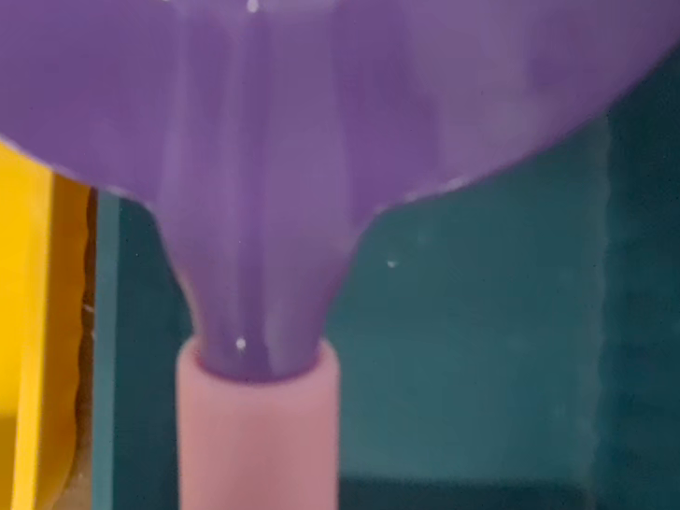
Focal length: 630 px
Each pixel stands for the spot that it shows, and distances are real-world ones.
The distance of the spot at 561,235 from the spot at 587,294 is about 2.0 cm.
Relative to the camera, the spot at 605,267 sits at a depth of 22.7 cm.
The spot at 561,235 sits 22.9 cm from the camera.
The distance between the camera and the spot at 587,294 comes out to 22.8 cm.
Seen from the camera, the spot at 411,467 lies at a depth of 22.0 cm.
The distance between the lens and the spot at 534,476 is 22.5 cm.
